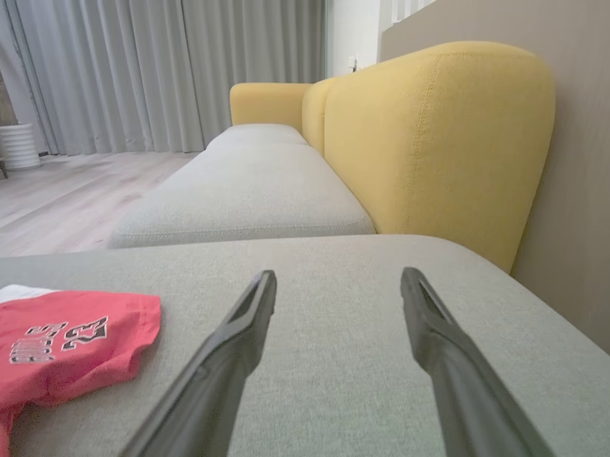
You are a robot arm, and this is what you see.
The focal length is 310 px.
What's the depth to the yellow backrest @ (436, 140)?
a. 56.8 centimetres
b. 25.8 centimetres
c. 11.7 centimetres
a
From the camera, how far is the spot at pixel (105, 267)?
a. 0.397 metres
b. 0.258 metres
a
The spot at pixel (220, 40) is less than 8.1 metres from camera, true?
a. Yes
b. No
a
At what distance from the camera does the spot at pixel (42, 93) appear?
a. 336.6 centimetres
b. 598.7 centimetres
a
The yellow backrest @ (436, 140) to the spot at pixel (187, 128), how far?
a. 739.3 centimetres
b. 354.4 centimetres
b
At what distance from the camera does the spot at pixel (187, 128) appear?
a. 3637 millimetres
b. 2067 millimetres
a
